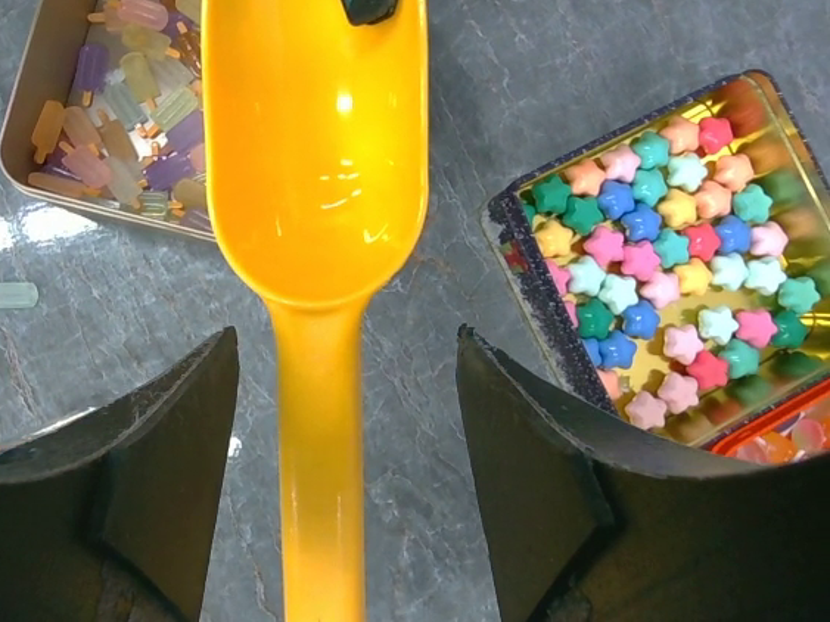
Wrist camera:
sideways alignment to the yellow scoop at pixel (314, 98) (mm; use signs: + is left): +10
the yellow scoop at pixel (314, 98) ahead of fingertips along the approach axis (mm): 68
